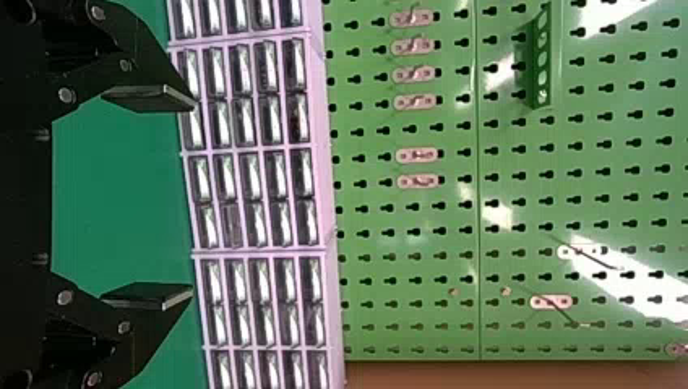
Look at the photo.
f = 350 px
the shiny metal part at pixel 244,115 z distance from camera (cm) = 53.7
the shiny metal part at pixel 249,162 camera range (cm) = 54.9
